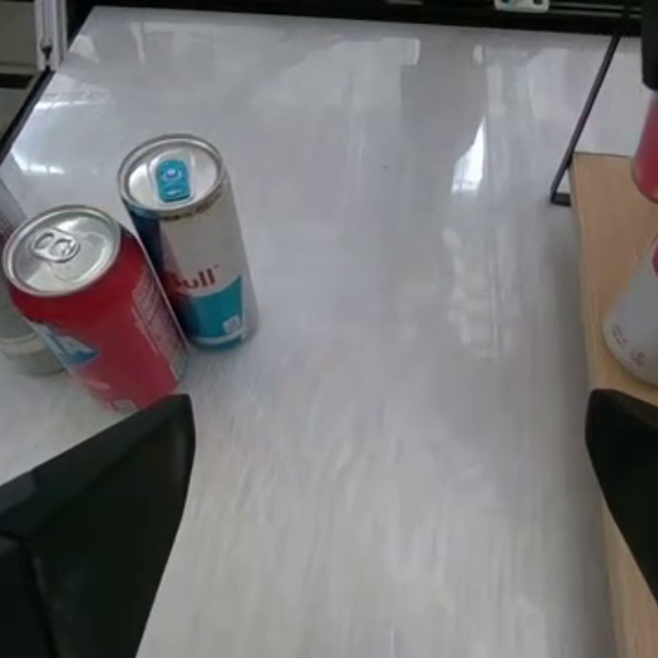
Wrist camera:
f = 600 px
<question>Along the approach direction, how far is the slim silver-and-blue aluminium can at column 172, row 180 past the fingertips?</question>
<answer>~189 millimetres</answer>
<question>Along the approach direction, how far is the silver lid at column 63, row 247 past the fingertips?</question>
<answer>~169 millimetres</answer>
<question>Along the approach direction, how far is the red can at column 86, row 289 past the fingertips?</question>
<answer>~154 millimetres</answer>
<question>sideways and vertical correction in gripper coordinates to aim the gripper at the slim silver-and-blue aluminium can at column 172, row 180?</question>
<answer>87 millimetres to the left, then 24 millimetres up</answer>
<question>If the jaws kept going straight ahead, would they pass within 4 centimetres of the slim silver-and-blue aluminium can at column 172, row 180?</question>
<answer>No</answer>
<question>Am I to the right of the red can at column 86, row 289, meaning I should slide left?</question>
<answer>Yes</answer>
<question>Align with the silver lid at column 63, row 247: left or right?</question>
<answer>Left</answer>
